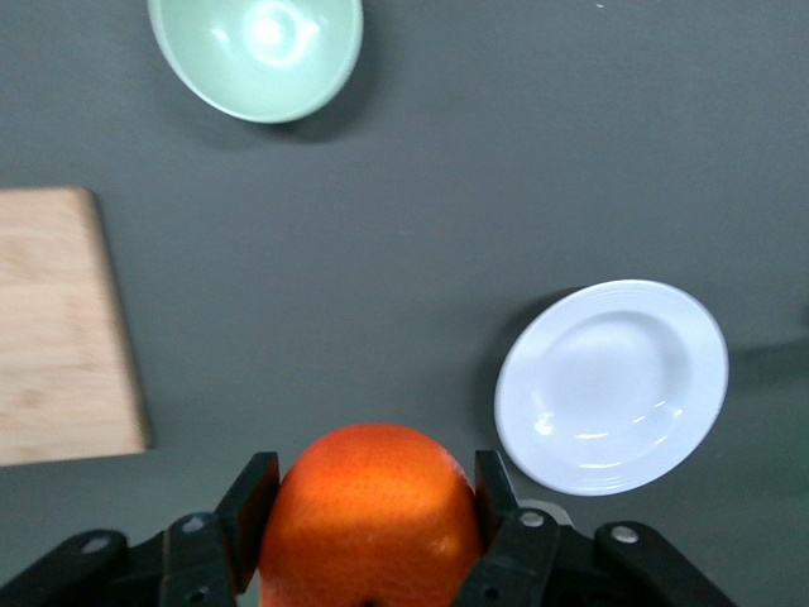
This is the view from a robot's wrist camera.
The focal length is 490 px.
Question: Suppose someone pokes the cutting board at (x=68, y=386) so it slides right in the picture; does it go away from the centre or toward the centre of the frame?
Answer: toward the centre

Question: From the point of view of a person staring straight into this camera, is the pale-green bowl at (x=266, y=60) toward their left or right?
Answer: right

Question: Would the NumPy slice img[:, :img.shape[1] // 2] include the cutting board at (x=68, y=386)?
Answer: yes

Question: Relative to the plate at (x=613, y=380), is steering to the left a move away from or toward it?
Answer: away from

